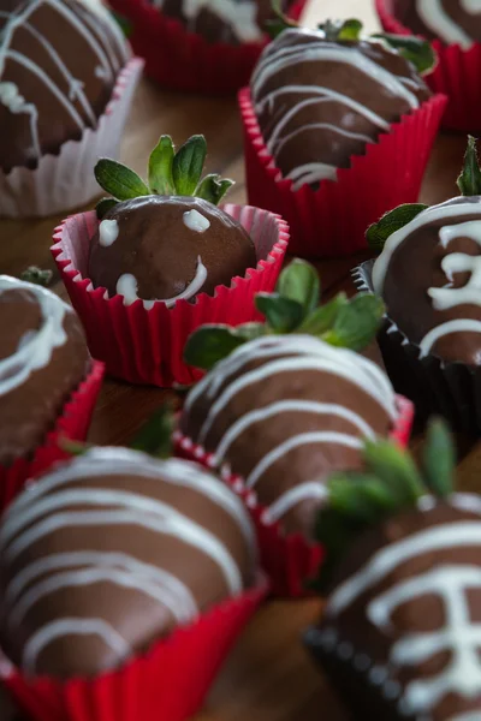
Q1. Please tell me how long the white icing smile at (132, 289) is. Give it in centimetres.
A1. 2

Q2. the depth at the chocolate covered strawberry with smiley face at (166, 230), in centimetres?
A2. 42

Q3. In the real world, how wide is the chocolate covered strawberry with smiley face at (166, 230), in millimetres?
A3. 40

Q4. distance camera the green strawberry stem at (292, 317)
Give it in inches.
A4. 15

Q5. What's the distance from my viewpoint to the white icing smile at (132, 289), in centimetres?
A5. 42

